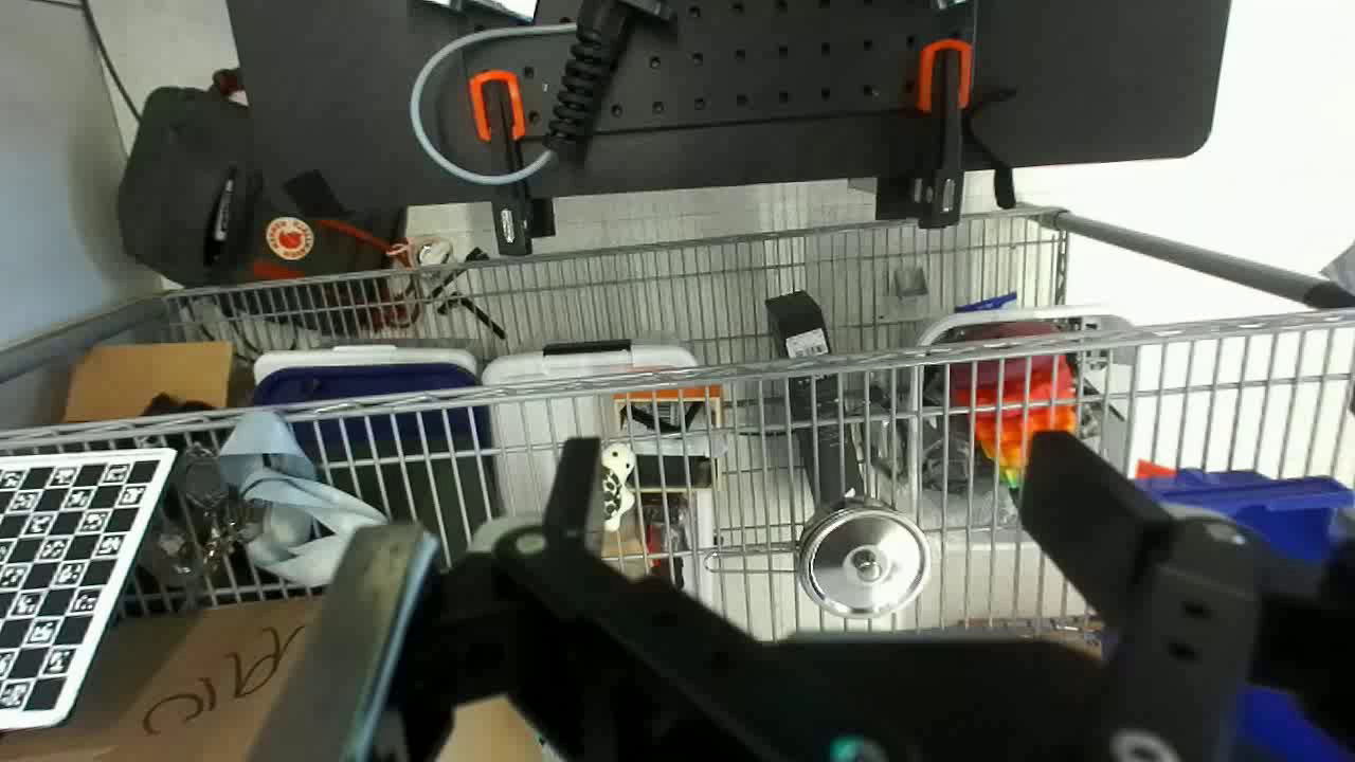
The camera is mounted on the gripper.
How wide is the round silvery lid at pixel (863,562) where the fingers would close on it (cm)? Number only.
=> 10.1
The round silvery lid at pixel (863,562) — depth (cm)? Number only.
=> 61.4
